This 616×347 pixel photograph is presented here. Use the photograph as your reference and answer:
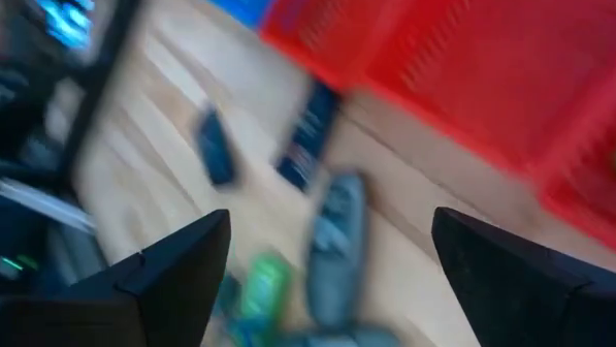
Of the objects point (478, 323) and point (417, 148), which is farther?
point (417, 148)

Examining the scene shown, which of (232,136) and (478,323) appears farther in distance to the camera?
(232,136)

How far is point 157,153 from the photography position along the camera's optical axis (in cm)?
44.5

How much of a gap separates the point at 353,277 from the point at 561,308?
0.570 feet

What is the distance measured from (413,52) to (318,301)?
182 millimetres

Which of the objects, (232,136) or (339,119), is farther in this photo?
(232,136)

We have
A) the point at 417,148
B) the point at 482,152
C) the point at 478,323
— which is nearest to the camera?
the point at 478,323

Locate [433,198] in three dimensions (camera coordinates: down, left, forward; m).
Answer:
(0.018, -0.088, 0.234)

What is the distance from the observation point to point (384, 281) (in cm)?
24.9

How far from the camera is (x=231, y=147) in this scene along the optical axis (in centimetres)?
36.1

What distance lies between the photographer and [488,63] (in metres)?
0.22

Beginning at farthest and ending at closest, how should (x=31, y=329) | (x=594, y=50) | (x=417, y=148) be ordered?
(x=417, y=148) → (x=594, y=50) → (x=31, y=329)

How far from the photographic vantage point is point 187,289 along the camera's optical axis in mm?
76

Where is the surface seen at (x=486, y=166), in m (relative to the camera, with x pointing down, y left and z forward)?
(-0.004, -0.115, 0.216)

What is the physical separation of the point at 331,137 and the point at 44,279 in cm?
70.2

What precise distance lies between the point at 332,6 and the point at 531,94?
174 mm

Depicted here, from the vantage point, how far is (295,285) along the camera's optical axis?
296 mm

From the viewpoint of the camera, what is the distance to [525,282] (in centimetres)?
6.9

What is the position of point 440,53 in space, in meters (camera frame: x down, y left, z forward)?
(-0.085, -0.093, 0.236)

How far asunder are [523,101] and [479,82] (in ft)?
0.10

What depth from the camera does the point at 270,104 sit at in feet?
1.09

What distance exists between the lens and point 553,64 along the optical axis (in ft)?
0.65

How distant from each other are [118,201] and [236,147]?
0.26 metres
